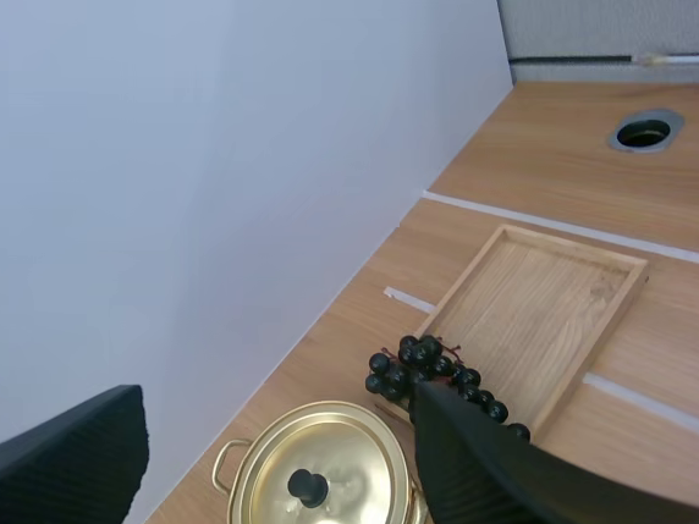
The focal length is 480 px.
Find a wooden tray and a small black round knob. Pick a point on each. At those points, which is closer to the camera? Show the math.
Wooden tray: at (537, 303), depth ~ 50.0 cm
Small black round knob: at (309, 486), depth ~ 38.6 cm
Comparison: 38.6 < 50.0
Closer to the camera: small black round knob
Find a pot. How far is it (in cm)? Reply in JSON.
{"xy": [328, 505], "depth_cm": 39.3}
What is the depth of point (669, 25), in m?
0.583
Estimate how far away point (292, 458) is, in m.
0.439
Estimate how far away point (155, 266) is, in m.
0.459
